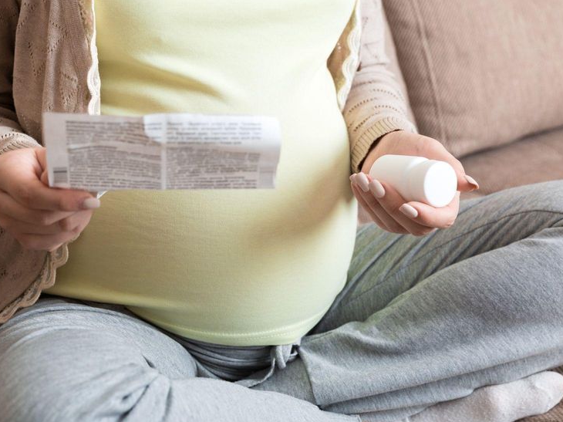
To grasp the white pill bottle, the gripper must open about 4 cm.
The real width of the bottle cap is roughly 4 cm.
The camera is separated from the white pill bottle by 100 cm.
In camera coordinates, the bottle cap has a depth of 99 cm.
